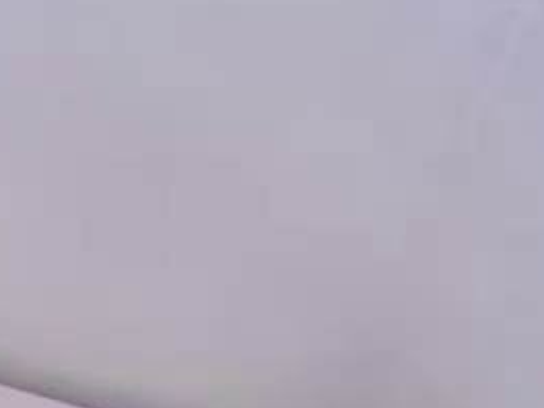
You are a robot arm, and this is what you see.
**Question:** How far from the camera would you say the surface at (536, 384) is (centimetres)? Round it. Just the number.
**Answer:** 51

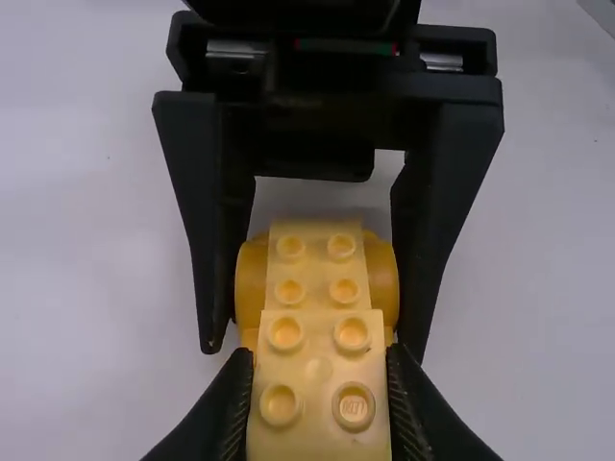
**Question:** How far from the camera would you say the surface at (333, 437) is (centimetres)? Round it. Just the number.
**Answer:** 8

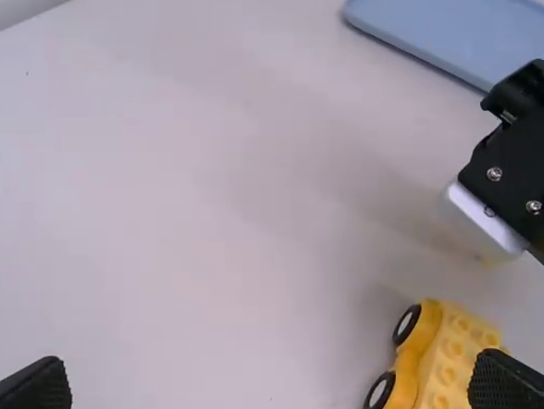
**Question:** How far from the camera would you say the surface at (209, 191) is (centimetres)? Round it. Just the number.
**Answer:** 30

